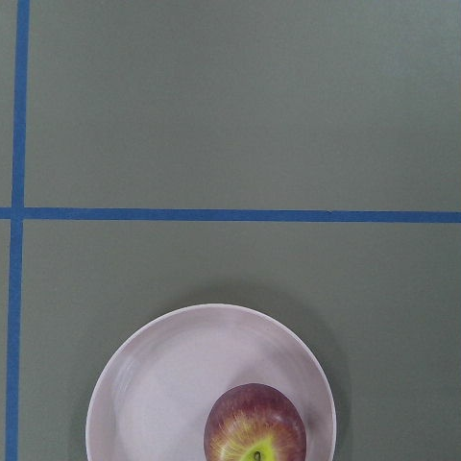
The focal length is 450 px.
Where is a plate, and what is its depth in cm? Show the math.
Location: (158, 388)
Edges: (97, 382), (327, 382)
Size in pixels = 327 - 97 = 230 px
Physical size ≈ 18.5 cm
Distance from the camera = focal length * physical size / size in pixels = 450 * 18.5 / 230 = 36.2 cm
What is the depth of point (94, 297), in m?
0.380
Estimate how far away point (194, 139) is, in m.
0.392
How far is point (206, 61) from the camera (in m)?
0.396
